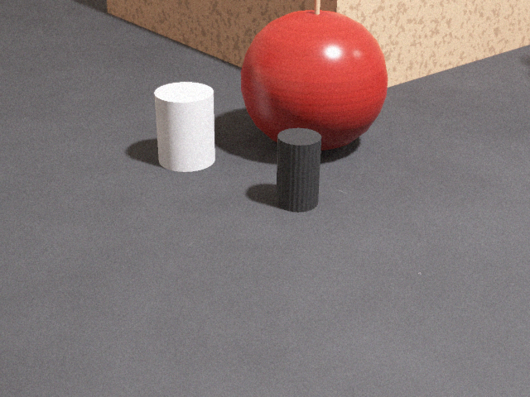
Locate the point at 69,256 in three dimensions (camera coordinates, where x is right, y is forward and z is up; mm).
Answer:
(-72, 267, -22)

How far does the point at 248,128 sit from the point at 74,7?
11.64 inches

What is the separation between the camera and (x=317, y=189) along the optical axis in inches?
11.77

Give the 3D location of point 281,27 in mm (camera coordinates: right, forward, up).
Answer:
(7, 324, 77)

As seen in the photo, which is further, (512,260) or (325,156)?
(325,156)

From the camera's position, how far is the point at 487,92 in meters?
0.429

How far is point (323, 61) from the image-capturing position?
12.25 inches

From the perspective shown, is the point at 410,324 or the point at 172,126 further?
the point at 172,126

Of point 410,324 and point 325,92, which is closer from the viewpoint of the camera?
point 410,324

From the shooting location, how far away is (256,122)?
0.341 meters

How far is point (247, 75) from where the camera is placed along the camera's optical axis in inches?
13.04

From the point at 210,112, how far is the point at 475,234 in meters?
0.126

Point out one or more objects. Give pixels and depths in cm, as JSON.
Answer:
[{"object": "cap", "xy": [298, 169], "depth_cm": 28.9}]

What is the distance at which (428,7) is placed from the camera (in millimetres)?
431

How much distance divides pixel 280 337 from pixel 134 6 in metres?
0.387

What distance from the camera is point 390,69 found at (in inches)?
16.92

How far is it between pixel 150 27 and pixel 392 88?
0.203 meters

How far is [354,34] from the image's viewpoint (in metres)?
0.321
